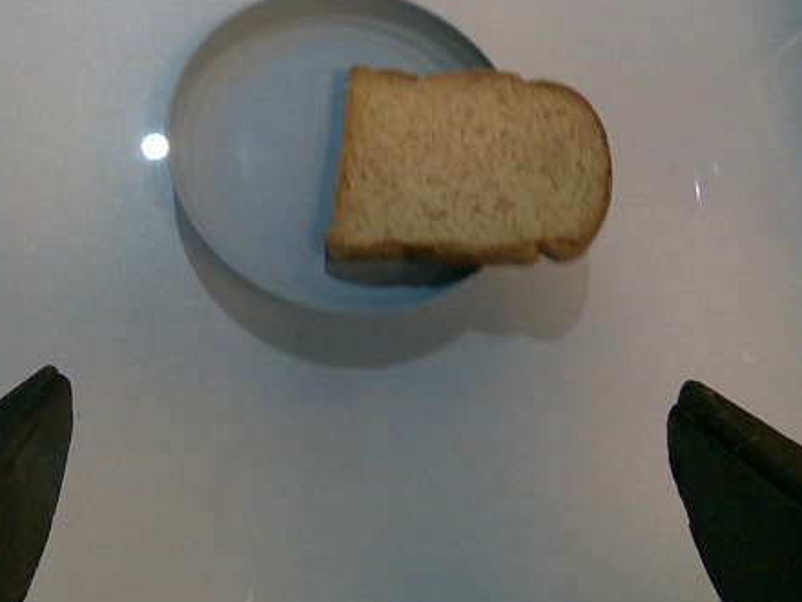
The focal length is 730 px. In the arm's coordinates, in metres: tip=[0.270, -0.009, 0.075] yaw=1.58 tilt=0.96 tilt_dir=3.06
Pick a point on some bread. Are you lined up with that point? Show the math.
Bread: pixel (469, 168)
Going straight down, the gripper lands at: (236, 524)
Offset right in the image ≈ 0.108 m
Offset up in the image ≈ 0.170 m
Image right, in the arm's axes = (cos(yaw), sin(yaw)) = (cos(1.58), sin(1.58)) = (-0.009, 1.000)
Image up, in the arm's axes = (-sin(yaw), cos(yaw)) = (-1.000, -0.009)
Move = offset right · image right + offset up · image up = 0.108 · (-0.009, 1.000) + 0.170 · (-1.000, -0.009) = (-0.171, 0.106) m
New position = tip + move = (0.270, -0.009) + (-0.171, 0.106) = (0.099, 0.097) m
Length of the move = √((-0.171)² + 0.106²) = 0.201 m
Lined up (within 0.02 m)? 0.201 ≥ 0.02, so no
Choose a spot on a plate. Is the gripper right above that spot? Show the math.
Plate: pixel (248, 134)
Going straight down, the gripper lands at: (236, 524)
Offset right in the image ≈ -0.004 m
Offset up in the image ≈ 0.200 m
Image right, in the arm's axes = (cos(yaw), sin(yaw)) = (cos(1.58), sin(1.58)) = (-0.009, 1.000)
Image up, in the arm's axes = (-sin(yaw), cos(yaw)) = (-1.000, -0.009)
Move = offset right · image right + offset up · image up = -0.004 · (-0.009, 1.000) + 0.200 · (-1.000, -0.009) = (-0.200, -0.006) m
New position = tip + move = (0.270, -0.009) + (-0.200, -0.006) = (0.070, -0.015) m
Length of the move = √((-0.200)² + (-0.006)²) = 0.200 m
Lined up (within 0.02 m)? 0.200 ≥ 0.02, so no
